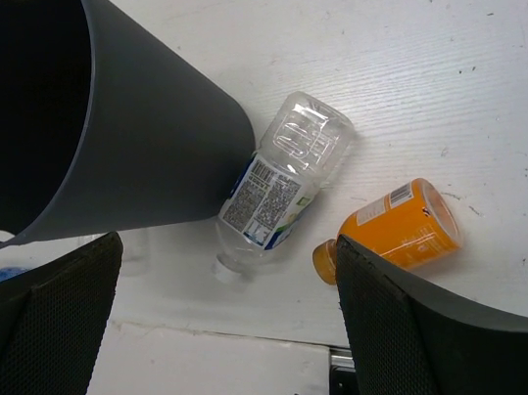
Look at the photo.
1. how big is the labelled bottle at (305, 143) lengthwise
Roughly is fine. Don't use digits.
Eight inches.
2. Of the labelled bottle at (305, 143) and the orange bottle at (409, 228), which one is farther from the camera?
The labelled bottle.
